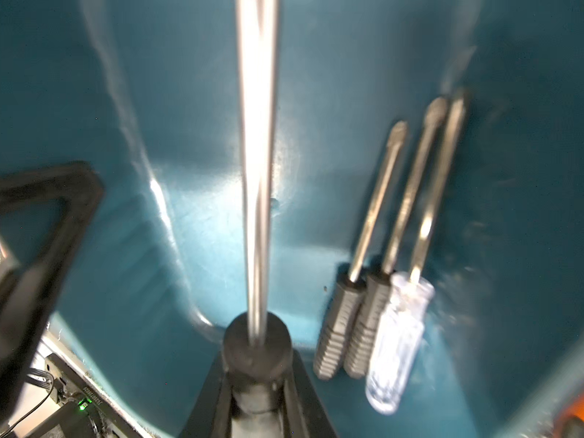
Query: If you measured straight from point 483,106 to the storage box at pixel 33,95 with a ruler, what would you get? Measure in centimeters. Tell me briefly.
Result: From point 483,106 to the storage box at pixel 33,95 it is 13.7 centimeters.
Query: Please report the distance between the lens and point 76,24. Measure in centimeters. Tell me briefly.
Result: The estimated depth of point 76,24 from the camera is 7.4 centimeters.
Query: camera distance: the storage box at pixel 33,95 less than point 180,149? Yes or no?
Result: yes
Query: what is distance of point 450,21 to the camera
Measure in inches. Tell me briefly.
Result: Point 450,21 lies at roughly 3.3 inches from the camera.
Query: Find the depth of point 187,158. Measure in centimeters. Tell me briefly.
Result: Point 187,158 sits 10.8 centimeters from the camera.
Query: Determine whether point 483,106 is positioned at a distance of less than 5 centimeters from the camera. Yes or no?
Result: no
